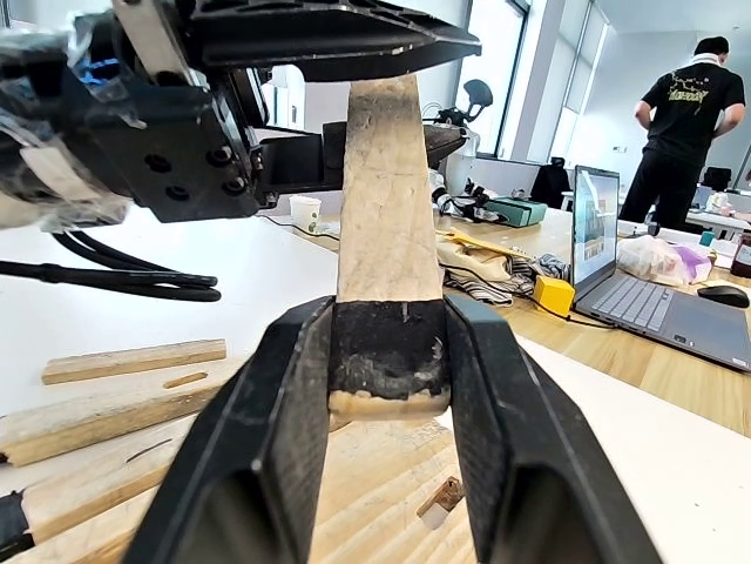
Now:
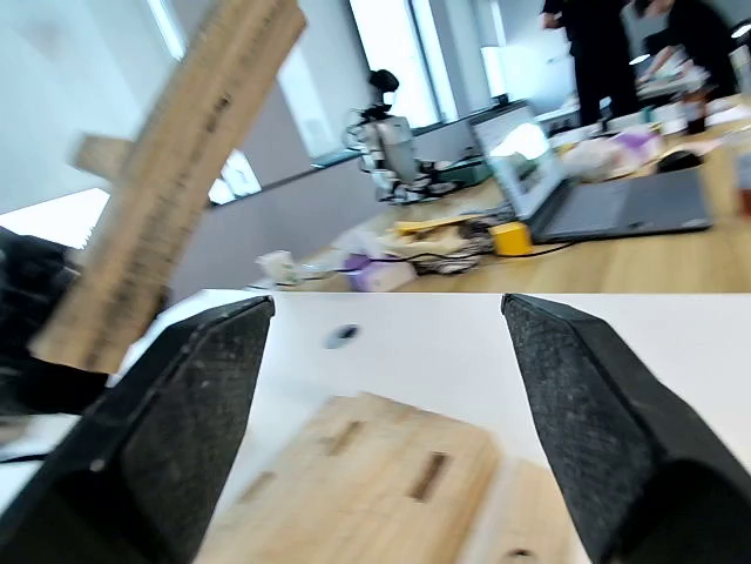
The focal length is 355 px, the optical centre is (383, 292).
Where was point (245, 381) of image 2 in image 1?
on the gripper
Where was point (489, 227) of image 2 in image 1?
[537, 274]
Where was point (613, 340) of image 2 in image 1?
on the gripper
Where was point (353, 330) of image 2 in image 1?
hidden
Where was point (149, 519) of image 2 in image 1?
on the gripper
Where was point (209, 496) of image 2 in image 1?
on the gripper
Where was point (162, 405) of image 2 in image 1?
on the gripper
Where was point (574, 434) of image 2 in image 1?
on the gripper
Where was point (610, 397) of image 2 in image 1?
on the gripper
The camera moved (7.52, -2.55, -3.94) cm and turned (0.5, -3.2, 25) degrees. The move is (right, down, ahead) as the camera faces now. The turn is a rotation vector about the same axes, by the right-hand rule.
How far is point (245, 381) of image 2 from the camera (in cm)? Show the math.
Match in image 1: it moves with the camera, so can't triangulate
Estimated depth: about 8.2 cm
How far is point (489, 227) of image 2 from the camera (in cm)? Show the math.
Match in image 1: (537, 274)
Lens distortion: small
Without the rotation = (537, 274) rotated by (-0.5, 3.2, -25) degrees = (538, 207)
Parallax in x = 538 - 489 = 49 px
Pixels from centre = 538 - 383 = 155 px
Depth = (focal length * move right - pixels from centre * move ahead) / parallax = (355 * 7.52 - 155 * (-3.94)) / 49 = (2669.6 - (-610.7)) / 49 = 3280.3 / 49 = 66.9 cm
